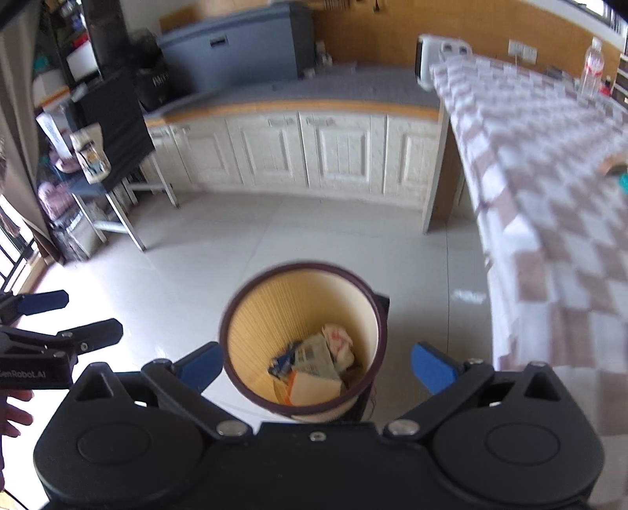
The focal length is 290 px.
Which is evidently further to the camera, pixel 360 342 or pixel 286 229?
pixel 286 229

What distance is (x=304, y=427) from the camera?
2.25 inches

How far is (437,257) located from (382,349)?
82.7 cm

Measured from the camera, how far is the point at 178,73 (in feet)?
3.63

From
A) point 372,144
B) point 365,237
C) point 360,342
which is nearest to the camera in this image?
point 360,342

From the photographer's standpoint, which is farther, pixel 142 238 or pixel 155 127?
pixel 142 238

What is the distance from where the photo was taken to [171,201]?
56.14 inches

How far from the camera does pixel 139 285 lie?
1145 millimetres

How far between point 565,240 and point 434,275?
3.001ft

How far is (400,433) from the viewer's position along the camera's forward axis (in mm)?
54

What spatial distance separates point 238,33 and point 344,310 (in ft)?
4.10

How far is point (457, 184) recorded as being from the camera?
1.05 meters

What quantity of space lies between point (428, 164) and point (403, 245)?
1.154 ft

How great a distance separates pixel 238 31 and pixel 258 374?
1.33 metres

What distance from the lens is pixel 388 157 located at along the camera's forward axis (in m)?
1.10

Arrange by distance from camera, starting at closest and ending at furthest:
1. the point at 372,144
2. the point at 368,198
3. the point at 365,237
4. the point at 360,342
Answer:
the point at 360,342, the point at 372,144, the point at 365,237, the point at 368,198

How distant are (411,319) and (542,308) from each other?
0.84m

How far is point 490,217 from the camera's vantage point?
221 mm

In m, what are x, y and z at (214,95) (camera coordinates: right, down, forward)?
(-0.500, -0.831, 1.124)

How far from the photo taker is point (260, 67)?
1053mm

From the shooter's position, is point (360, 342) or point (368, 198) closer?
point (360, 342)

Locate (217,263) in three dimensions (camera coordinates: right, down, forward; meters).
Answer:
(-0.433, -0.037, 1.177)

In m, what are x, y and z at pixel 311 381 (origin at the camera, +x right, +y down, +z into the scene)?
(-0.017, 0.204, 0.524)
